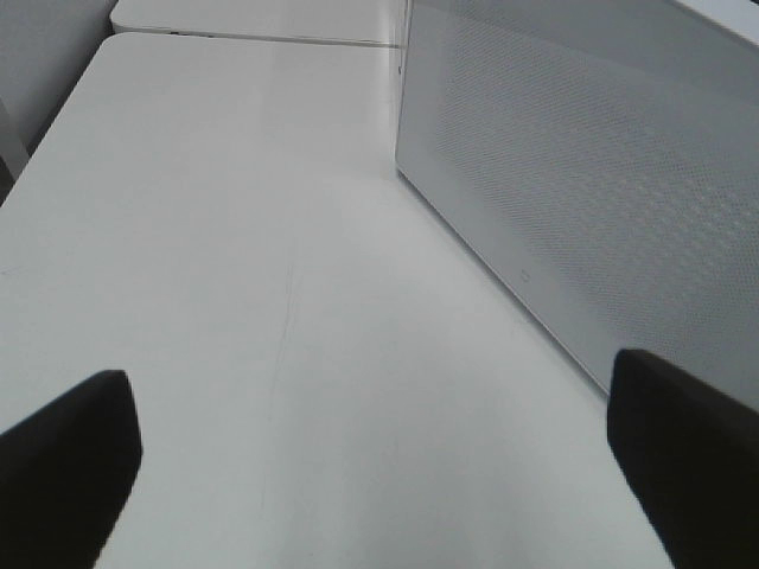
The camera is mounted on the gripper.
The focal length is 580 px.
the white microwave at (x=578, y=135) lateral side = right
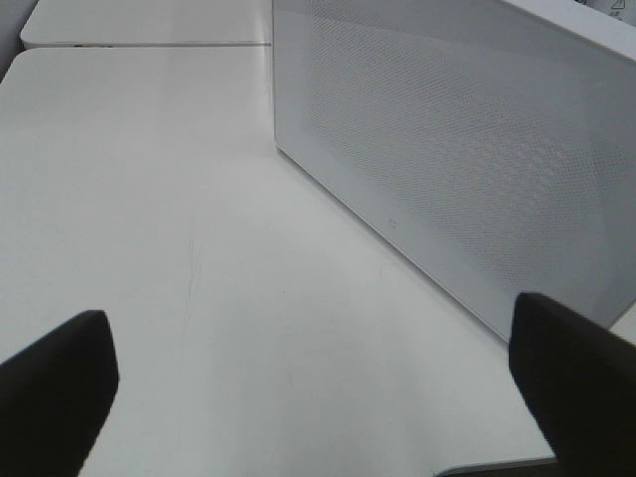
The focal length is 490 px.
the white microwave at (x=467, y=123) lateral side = right
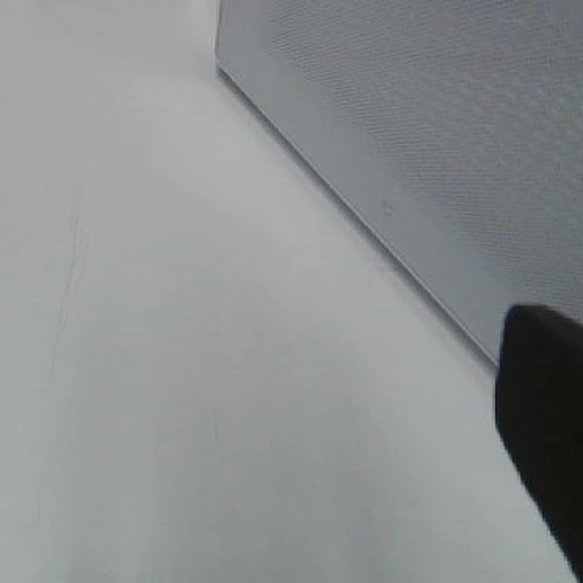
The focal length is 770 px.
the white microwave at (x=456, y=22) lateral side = right
